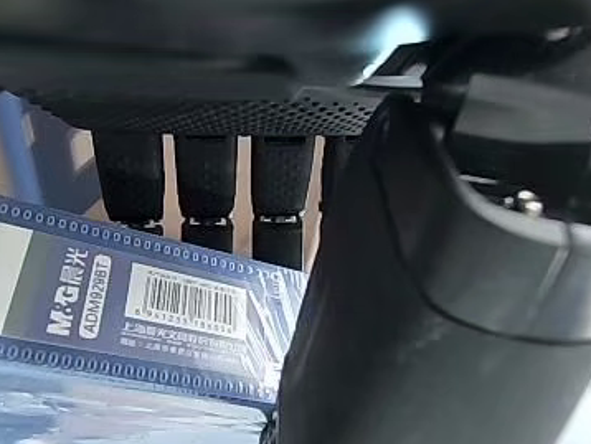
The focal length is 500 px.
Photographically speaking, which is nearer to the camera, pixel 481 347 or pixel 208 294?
pixel 481 347

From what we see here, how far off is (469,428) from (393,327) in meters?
0.019

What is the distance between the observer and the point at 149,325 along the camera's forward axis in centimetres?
9.6

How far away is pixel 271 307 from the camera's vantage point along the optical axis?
0.113 meters

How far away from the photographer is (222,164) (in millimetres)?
133

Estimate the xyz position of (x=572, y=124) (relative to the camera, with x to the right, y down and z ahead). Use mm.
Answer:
(31, -11, 59)

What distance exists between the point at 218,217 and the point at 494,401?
0.098 m

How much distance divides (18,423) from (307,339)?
70mm

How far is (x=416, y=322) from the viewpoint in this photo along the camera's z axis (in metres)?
0.064

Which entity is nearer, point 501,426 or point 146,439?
point 501,426

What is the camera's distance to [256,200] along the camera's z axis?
14.7 centimetres

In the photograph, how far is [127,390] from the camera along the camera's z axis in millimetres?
90

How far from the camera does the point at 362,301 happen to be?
0.069m

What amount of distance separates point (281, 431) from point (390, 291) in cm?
4.1

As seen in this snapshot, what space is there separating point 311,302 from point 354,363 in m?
0.013

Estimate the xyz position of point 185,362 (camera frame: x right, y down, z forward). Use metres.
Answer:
(-0.022, 0.027, 0.096)

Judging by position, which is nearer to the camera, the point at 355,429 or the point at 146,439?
the point at 355,429

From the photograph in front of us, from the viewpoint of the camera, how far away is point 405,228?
6.2 cm

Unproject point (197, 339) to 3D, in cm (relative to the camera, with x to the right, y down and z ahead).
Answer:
(-2.0, 2.4, 10.0)

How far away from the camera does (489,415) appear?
68 millimetres

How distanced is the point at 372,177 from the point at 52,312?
0.064 m
